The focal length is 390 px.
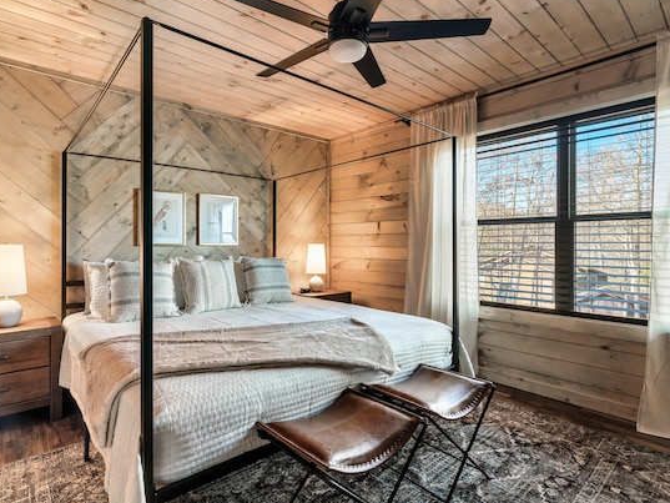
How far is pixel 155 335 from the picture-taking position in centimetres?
202

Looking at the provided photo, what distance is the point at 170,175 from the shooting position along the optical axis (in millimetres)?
3349

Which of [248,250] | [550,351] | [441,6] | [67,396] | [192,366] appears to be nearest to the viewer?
[192,366]

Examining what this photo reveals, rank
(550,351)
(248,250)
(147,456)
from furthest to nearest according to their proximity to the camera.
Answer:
1. (248,250)
2. (550,351)
3. (147,456)

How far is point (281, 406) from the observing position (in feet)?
5.12

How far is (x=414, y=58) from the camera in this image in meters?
2.72

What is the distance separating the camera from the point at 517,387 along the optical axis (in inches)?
125

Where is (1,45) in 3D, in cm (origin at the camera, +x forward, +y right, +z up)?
(236, -217, 134)

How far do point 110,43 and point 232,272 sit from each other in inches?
71.4

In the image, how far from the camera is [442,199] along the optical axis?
3478mm

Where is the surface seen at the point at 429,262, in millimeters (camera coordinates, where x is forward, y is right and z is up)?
(3536, 843, -100)

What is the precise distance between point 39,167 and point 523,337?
12.8 feet

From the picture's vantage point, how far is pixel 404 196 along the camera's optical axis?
3895 millimetres

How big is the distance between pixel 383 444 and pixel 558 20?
99.3 inches

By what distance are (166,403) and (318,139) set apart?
3.81 m

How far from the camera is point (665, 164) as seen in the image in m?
2.47

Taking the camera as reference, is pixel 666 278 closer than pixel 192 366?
No

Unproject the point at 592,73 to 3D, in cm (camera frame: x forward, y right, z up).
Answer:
(281, 178, 125)

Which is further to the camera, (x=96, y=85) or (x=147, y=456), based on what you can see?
(x=96, y=85)

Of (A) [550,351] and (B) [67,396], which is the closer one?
(B) [67,396]

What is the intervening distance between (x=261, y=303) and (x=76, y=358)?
4.83ft

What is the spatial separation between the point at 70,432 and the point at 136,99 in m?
2.56

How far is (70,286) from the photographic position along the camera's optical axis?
2779mm
